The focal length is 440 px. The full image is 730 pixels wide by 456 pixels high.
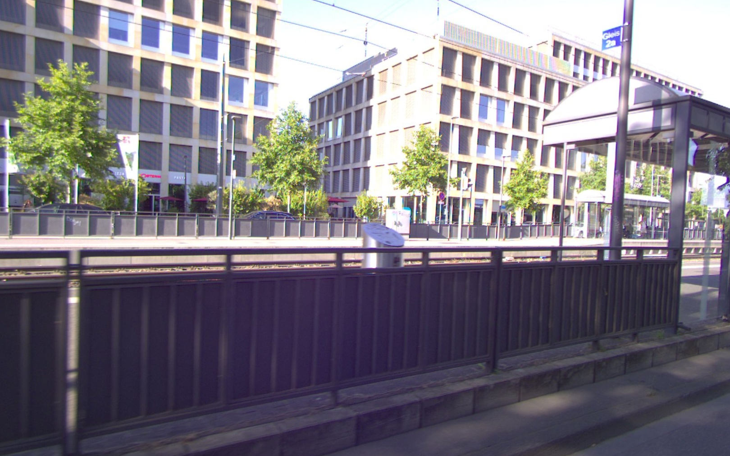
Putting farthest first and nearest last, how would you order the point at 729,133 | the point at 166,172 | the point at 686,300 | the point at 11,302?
1. the point at 166,172
2. the point at 686,300
3. the point at 729,133
4. the point at 11,302

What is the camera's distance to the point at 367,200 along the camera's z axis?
4546cm

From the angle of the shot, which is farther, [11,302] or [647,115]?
[647,115]

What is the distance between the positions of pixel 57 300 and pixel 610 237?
19.4ft

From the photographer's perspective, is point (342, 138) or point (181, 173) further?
point (342, 138)

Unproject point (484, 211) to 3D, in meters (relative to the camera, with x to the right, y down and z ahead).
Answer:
(13.44, -1.80, 50.92)

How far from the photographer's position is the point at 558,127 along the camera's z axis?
6.35m

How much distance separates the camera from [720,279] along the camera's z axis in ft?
19.4

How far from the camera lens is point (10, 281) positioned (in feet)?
26.5

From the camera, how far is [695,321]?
5601 millimetres

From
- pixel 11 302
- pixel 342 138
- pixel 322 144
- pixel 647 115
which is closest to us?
pixel 11 302

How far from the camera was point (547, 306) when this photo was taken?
3.95 metres

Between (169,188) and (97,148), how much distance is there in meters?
23.7

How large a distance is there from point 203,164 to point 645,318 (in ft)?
146

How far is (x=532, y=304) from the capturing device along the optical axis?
3.88 metres

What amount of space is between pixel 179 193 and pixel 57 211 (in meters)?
34.1

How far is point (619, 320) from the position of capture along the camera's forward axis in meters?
4.59

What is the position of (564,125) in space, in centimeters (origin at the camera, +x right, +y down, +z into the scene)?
(276, -137, 627)

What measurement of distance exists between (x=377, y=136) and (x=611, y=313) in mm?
51272

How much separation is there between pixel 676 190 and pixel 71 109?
26587mm

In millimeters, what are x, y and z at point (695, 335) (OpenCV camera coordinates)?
(3731, 1170, 5200)

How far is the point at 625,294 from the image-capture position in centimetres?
473

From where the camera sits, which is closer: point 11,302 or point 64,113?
point 11,302
